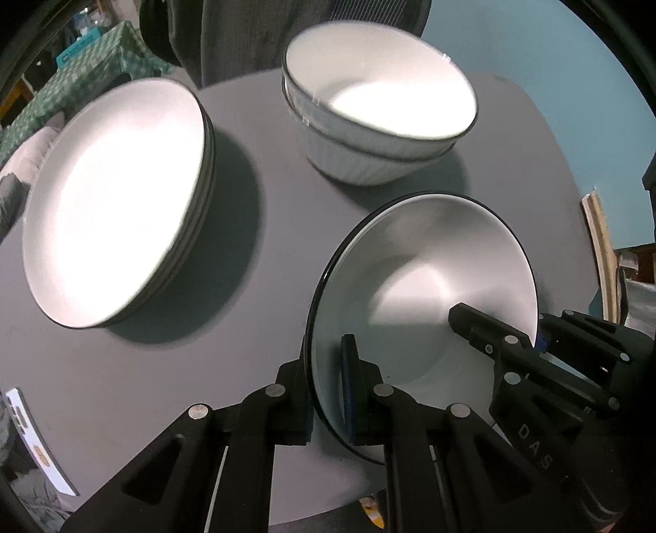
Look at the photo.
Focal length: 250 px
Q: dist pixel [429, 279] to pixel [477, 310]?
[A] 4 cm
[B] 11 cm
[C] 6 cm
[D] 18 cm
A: A
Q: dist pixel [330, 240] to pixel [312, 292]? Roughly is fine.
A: 4 cm.
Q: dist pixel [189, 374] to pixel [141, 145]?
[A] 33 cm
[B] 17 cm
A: B
